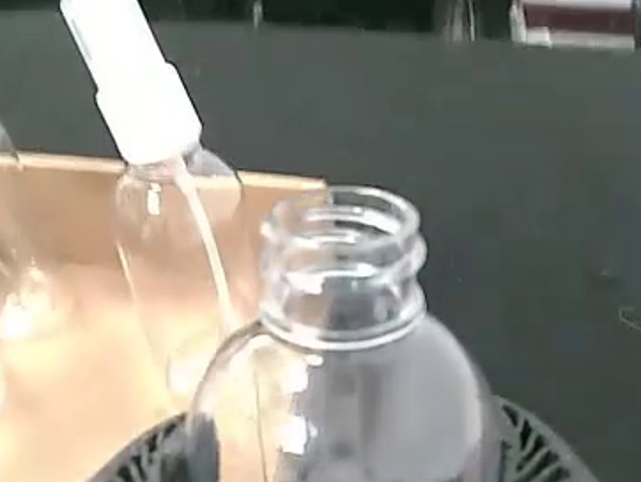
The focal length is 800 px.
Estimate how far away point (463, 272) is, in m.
0.33
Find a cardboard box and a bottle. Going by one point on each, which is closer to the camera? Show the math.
Cardboard box: pixel (84, 388), depth ≈ 28.9 cm
Bottle: pixel (347, 415), depth ≈ 10.4 cm
Compare the depths: 10.4 < 28.9
Answer: bottle
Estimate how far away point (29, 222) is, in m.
0.30
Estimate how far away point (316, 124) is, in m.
0.39
